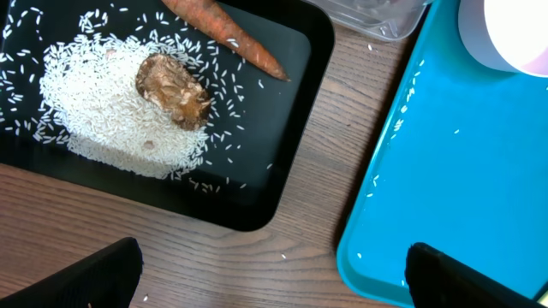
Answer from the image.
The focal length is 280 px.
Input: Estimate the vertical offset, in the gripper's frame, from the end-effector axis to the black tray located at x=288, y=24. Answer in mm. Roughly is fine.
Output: Up: 68 millimeters.
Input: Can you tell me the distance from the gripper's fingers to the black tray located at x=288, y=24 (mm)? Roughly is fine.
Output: 205 millimeters.
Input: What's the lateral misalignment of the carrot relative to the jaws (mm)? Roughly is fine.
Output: Left: 56 millimeters.
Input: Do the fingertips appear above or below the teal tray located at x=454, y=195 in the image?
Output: Below.
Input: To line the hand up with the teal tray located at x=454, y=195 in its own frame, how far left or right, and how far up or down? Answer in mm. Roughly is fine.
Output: Right: 184 millimeters / down: 89 millimeters.
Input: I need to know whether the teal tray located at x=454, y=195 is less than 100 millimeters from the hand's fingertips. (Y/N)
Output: N.
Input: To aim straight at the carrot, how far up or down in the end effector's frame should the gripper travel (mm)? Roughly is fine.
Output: Up: 77 millimeters.
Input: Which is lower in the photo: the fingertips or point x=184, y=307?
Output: Point x=184, y=307.
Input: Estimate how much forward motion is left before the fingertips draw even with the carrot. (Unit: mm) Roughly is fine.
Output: 172 millimeters.
